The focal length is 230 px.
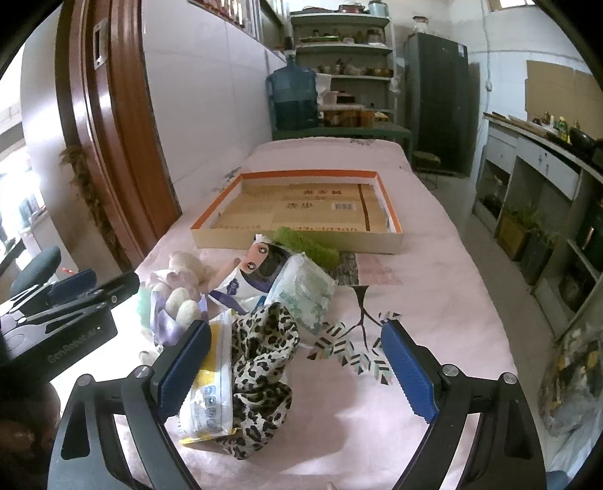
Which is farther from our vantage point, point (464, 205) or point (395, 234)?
point (464, 205)

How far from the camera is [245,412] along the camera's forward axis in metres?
0.121

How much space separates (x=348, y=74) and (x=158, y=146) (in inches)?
87.68

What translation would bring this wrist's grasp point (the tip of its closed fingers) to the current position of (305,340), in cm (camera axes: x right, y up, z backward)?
(0.7, -4.1, -7.9)

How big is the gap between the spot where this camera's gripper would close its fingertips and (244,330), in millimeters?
64

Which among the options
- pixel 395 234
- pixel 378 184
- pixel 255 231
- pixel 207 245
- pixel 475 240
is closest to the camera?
pixel 395 234

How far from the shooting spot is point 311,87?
3.428 feet

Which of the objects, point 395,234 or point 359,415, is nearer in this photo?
point 359,415

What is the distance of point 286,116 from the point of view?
117.8 cm

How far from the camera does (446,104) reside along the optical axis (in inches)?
60.07

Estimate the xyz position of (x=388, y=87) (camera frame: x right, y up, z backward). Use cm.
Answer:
(95.4, 177.9, -179.6)

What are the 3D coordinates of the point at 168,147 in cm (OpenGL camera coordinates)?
(-26.0, 22.4, -38.2)

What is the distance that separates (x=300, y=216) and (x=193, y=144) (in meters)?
0.341

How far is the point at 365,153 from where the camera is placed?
65.8 cm

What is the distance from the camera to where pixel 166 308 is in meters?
0.154

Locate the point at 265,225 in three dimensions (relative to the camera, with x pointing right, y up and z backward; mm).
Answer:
(-50, 52, -360)

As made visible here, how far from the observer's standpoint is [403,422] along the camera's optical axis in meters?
0.135

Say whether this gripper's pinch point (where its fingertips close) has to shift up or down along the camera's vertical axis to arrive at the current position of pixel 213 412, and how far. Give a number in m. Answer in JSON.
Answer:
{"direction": "down", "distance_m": 0.060}

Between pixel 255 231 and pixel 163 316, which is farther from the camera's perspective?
pixel 255 231

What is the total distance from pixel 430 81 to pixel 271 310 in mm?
2444

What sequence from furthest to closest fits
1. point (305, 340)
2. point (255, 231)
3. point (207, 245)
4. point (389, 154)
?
point (389, 154)
point (207, 245)
point (255, 231)
point (305, 340)

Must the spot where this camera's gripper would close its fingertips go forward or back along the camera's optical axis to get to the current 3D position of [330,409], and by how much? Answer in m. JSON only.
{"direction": "forward", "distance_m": 0.026}

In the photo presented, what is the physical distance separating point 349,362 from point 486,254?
1.333 metres

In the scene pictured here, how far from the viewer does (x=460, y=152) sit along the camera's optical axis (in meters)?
1.810

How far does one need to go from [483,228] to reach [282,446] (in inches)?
67.43

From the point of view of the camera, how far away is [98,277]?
54.5 cm

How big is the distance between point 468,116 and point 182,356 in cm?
274.3
